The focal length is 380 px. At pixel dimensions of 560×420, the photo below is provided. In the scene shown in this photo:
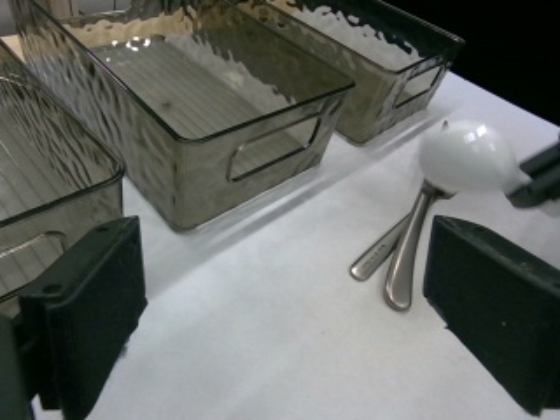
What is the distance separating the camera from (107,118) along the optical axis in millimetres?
250

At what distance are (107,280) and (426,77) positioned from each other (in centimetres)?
37.7

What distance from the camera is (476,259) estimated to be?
0.270 feet

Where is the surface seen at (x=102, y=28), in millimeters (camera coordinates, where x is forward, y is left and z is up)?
(377, 183, 186)

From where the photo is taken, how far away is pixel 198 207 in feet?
0.782

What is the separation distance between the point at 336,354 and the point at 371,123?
0.699 feet

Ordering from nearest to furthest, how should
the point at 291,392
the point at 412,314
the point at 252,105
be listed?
the point at 291,392 → the point at 412,314 → the point at 252,105

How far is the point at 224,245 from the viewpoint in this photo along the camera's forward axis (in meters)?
0.249

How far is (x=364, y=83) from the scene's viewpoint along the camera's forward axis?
0.327 meters

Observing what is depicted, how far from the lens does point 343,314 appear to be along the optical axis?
23.4 centimetres

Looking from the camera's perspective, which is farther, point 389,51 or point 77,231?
point 389,51

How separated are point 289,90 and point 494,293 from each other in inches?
10.94

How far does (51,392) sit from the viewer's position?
0.065 meters

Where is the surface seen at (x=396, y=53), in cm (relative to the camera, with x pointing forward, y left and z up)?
(45.0, -13.5, 18.3)

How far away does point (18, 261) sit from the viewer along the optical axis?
0.501ft

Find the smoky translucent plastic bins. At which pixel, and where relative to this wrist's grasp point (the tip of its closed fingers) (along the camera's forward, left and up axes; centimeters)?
(217, 105), offset (24.1, 6.1, 10.6)

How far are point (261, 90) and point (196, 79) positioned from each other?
76mm

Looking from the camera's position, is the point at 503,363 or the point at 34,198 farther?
the point at 34,198
